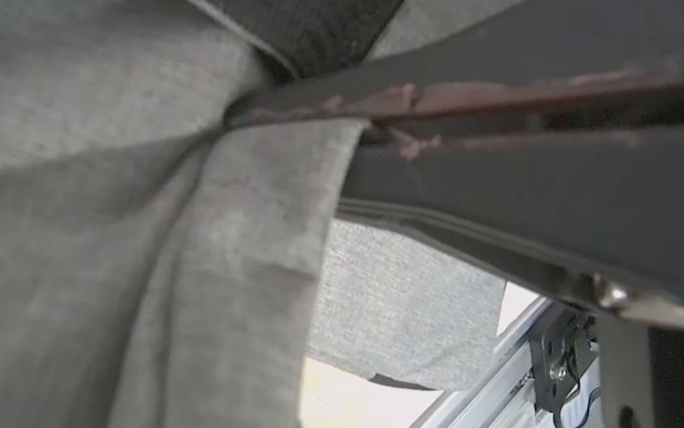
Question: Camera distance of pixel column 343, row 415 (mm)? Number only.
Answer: 293

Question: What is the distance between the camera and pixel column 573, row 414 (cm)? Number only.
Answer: 46.1

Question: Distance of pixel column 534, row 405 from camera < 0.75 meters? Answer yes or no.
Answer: Yes

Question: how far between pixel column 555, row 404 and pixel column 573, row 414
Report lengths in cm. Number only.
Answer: 4.2

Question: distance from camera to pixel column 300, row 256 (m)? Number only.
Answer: 0.077

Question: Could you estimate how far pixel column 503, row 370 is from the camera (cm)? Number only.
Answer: 40.4

